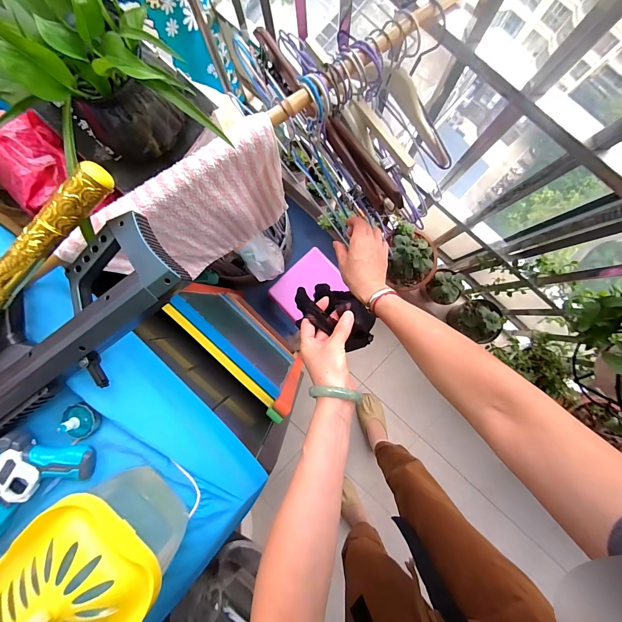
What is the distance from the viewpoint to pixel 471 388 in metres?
0.328

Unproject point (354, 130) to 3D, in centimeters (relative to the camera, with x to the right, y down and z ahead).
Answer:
(6.5, -26.8, 45.1)

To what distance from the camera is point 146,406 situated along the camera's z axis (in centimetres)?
36.5

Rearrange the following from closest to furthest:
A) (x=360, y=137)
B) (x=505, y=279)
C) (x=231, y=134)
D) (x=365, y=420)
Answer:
(x=231, y=134) < (x=360, y=137) < (x=505, y=279) < (x=365, y=420)

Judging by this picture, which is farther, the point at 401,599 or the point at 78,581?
the point at 401,599

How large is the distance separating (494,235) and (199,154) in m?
0.672

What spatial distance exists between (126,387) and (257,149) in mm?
330

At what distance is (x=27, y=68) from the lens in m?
0.240

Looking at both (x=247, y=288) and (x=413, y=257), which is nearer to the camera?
(x=413, y=257)

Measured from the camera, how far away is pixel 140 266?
0.295 meters

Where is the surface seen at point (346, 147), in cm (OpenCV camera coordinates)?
(5.3, -24.0, 44.6)

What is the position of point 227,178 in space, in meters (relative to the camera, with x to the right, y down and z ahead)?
(-0.111, -0.176, 0.403)

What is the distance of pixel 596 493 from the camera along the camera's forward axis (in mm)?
220

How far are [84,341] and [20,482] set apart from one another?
0.634 ft

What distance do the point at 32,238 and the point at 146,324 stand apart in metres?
0.319

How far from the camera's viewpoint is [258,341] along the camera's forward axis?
2.795 feet

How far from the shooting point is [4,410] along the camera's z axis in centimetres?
31.2

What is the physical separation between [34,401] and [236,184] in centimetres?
35.0

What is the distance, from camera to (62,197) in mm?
267

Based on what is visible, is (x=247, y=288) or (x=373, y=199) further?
(x=247, y=288)

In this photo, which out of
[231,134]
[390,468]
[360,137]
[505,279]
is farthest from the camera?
[390,468]

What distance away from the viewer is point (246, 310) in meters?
0.945

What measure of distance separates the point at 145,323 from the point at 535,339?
1.021 meters
